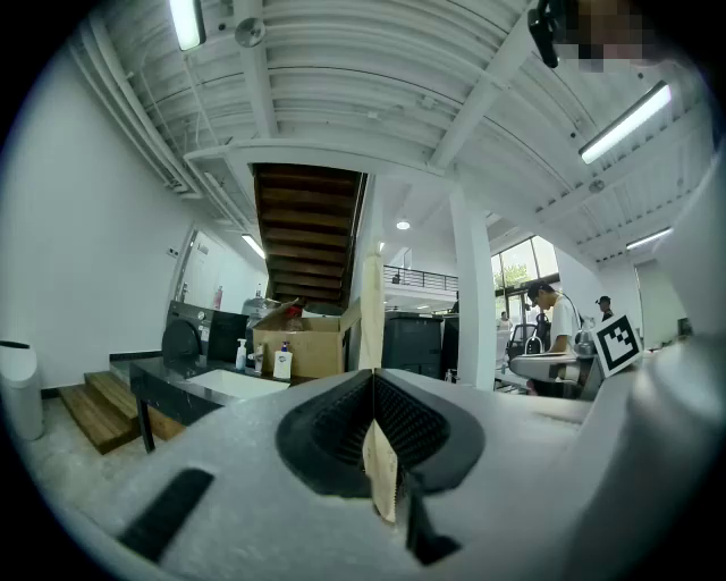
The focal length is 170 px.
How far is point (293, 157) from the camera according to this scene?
4.373 ft

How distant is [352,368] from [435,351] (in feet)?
3.167

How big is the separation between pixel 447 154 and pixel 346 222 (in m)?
1.373

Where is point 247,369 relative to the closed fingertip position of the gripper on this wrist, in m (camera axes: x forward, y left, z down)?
(0.696, 0.693, 0.411)

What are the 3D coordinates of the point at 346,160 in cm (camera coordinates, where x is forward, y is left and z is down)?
(139.7, 20.3, -121.1)

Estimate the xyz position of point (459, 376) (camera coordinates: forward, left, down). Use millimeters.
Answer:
(1250, -775, 744)

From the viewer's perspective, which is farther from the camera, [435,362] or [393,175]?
[393,175]

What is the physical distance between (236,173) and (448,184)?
233.8 cm

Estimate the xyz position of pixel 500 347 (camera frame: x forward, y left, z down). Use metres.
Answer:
(1.891, -1.780, 0.803)

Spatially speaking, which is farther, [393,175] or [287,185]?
[287,185]

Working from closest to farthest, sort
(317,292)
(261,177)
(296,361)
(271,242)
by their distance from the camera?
(296,361) < (261,177) < (271,242) < (317,292)

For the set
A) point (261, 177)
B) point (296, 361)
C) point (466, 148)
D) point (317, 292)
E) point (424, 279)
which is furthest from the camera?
point (424, 279)

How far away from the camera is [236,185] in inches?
72.68

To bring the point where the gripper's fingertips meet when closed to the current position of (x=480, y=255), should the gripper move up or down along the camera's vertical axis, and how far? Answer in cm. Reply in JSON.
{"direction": "up", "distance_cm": 32.9}

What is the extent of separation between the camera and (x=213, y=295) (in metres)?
2.524

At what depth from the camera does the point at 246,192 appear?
1.772 meters

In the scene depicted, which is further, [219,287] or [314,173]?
[314,173]

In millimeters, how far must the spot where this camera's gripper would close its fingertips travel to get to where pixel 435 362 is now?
1486

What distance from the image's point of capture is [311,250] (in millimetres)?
2414

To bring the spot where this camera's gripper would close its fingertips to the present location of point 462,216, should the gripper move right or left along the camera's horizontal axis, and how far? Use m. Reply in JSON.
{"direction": "right", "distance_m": 0.904}

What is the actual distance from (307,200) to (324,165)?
50.7 centimetres

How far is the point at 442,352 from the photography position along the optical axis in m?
1.568

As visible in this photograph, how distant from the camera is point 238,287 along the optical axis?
3287 millimetres

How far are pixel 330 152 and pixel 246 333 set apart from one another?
6.197 ft

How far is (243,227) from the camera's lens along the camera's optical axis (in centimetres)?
251.6

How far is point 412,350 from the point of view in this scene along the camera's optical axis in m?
1.330

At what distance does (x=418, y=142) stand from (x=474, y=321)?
1.752 metres
